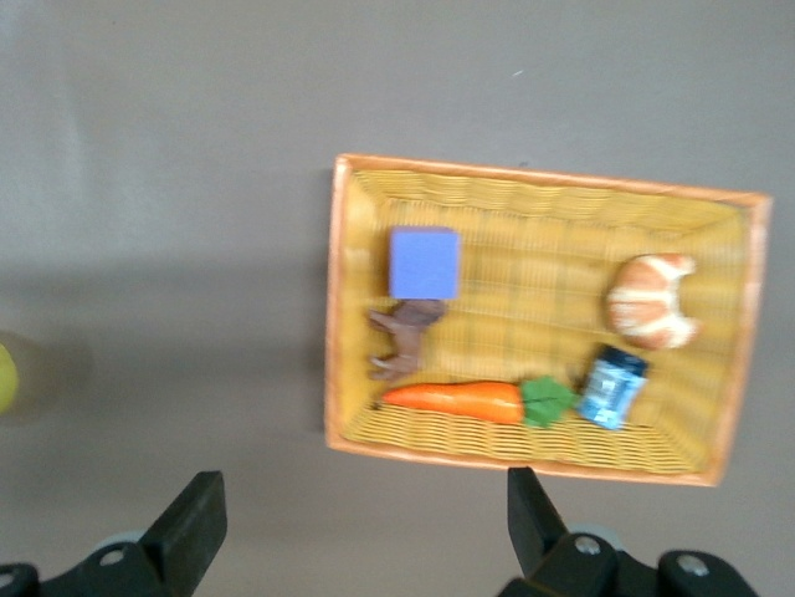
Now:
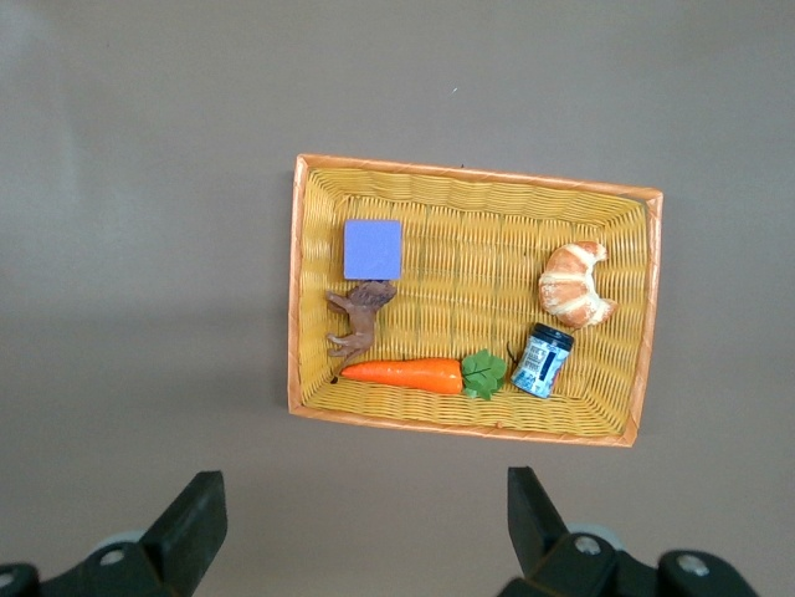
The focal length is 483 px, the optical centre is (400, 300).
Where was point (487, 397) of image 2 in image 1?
[547, 426]
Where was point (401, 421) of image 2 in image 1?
[453, 455]
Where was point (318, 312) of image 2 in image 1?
[358, 331]
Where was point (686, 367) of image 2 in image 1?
[775, 394]
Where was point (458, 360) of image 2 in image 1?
[515, 384]
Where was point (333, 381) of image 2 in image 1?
[375, 407]
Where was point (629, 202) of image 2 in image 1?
[727, 208]
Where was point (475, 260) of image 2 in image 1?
[537, 272]
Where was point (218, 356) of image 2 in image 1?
[246, 376]
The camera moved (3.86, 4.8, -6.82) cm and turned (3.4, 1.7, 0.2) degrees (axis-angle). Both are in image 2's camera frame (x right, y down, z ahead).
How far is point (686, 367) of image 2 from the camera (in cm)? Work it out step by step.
Same point in image 1: (775, 394)
Lens distortion: small
Corrected for the turn = (775, 394) rotated by (-3.4, -1.7, -0.2) degrees = (758, 420)
Parallax in x = 758 - 686 = 72 px
Pixels from centre = 758 - 400 = 358 px
Depth = (focal length * move right - pixels from centre * move ahead) / parallax = (483 * 3.86 - 358 * (-6.82)) / 72 = (1864.38 - (-2441.56)) / 72 = 4305.94 / 72 = 59.8 cm
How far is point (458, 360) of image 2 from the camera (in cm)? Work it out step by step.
Same point in image 1: (515, 384)
Lens distortion: small
Corrected for the turn = (515, 384) rotated by (-3.4, -1.7, -0.2) degrees = (502, 413)
Parallax in y = 413 - 360 = 53 px
Pixels from centre = 413 - 300 = 113 px
Depth = (focal length * move down - pixels from centre * move ahead) / parallax = (483 * 4.8 - 113 * (-6.82)) / 53 = (2318.4 - (-770.66)) / 53 = 3089.06 / 53 = 58.3 cm
